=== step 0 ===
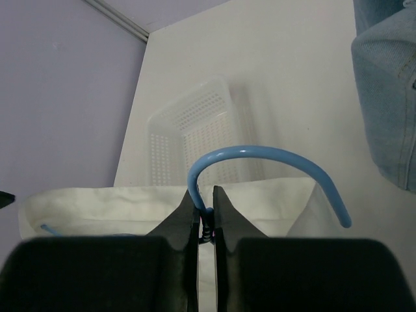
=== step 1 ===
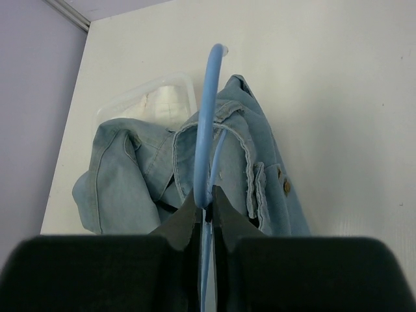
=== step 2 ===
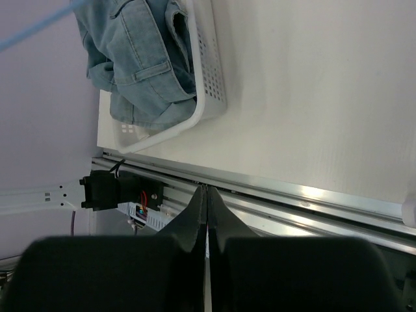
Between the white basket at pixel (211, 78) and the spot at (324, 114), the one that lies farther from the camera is the white basket at pixel (211, 78).
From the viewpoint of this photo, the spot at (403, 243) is 28.7 cm away.
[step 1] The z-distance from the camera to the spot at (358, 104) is 46.3 cm.
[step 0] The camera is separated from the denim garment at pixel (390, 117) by 23.1 cm.
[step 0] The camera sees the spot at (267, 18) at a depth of 62.9 cm.
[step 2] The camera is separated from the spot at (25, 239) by 74.6 cm.
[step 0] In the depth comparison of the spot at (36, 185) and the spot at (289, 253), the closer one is the spot at (289, 253).
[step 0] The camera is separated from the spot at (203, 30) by 77.4 cm.
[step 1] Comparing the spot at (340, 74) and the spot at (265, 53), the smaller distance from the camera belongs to the spot at (340, 74).
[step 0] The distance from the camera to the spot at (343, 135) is 46.3 cm.
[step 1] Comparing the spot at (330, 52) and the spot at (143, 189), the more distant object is the spot at (330, 52).
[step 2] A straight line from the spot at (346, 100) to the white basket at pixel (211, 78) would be 20.2 cm long.
